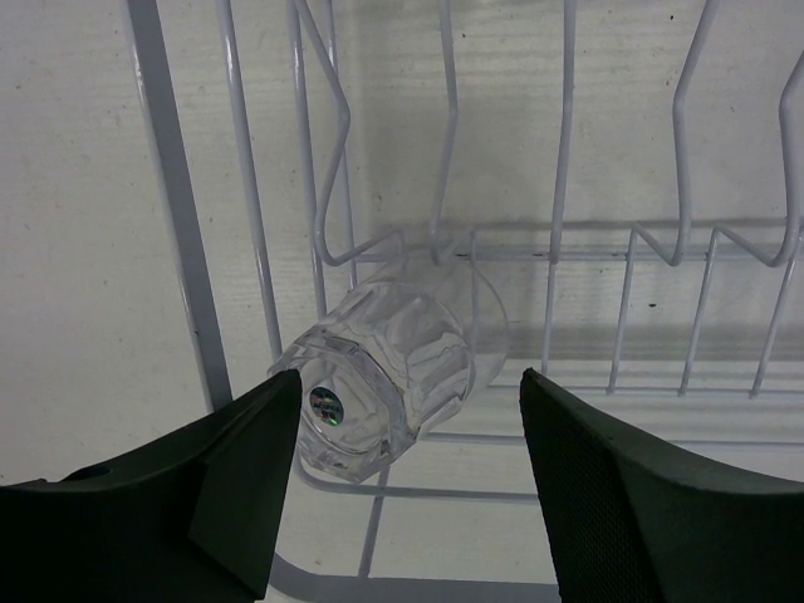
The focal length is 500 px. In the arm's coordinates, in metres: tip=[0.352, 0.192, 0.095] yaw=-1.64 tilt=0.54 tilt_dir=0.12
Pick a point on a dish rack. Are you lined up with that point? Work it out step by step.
Dish rack: at (730, 245)
Where the gripper would land: (429, 287)
Error right in the image ≈ 0.127 m
Error up in the image ≈ 0.023 m
Image right, in the arm's axes = (cos(yaw), sin(yaw)) = (cos(-1.64), sin(-1.64)) = (-0.069, -0.998)
Image up, in the arm's axes = (-sin(yaw), cos(yaw)) = (0.998, -0.069)
Move = error right * image right + error up * image up = 0.127 * (-0.069, -0.998) + 0.023 * (0.998, -0.069) = (0.014, -0.128) m
Goal = tip + move = (0.352, 0.192) + (0.014, -0.128) = (0.366, 0.064) m
Length of the move = sqrt(0.014^2 + (-0.128)^2) = 0.129 m
Lined up (within 0.02 m)? 0.129 >= 0.02, so no
